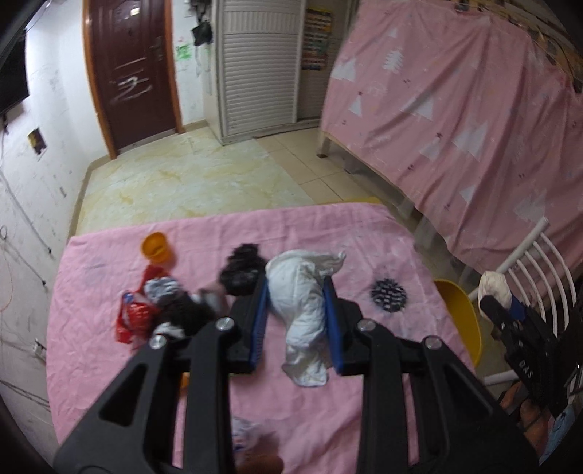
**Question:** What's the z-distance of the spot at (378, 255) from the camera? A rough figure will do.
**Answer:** About 0.29 meters.

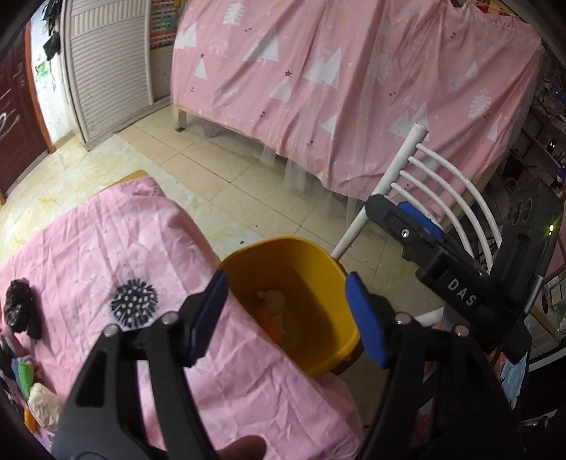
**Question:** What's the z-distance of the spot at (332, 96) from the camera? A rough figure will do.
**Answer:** About 0.89 meters.

